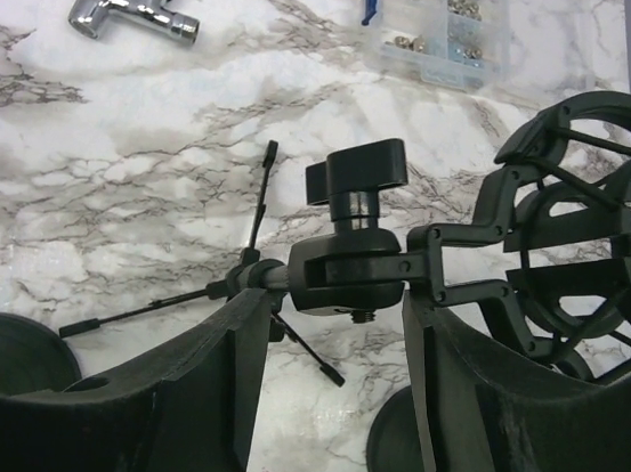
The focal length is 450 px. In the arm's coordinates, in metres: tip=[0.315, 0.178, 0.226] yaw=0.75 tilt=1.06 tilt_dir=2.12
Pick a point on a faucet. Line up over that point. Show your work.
Faucet: pixel (139, 5)
Going straight down, the gripper lands at: (253, 306)
Offset right in the picture: about -0.091 m
Offset up in the picture: about 0.215 m
Picture right, in the arm's axes = (cos(yaw), sin(yaw)) = (cos(0.75), sin(0.75)) = (0.732, 0.682)
Picture up, in the arm's axes = (-sin(yaw), cos(yaw)) = (-0.682, 0.732)
Move = offset right * picture right + offset up * picture up = -0.091 * (0.732, 0.682) + 0.215 * (-0.682, 0.732) = (-0.213, 0.095) m
New position = tip + move = (0.315, 0.178) + (-0.213, 0.095) = (0.102, 0.273) m
Distance to move = sqrt((-0.213)^2 + 0.095^2) = 0.233 m
Already lined up (within 0.02 m)? 0.233 >= 0.02, so no
